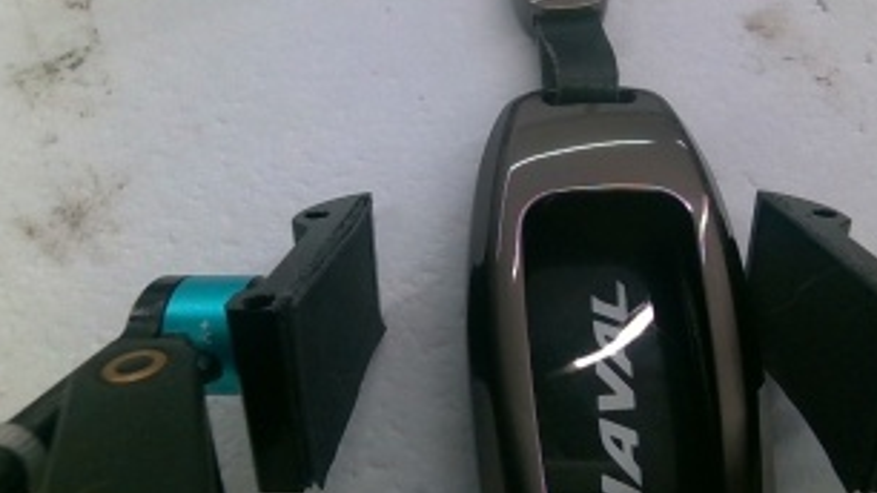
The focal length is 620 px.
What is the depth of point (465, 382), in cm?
10.1
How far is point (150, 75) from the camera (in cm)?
12.8
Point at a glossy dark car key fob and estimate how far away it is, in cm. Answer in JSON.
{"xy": [614, 379], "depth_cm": 8.1}
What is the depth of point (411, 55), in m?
0.130
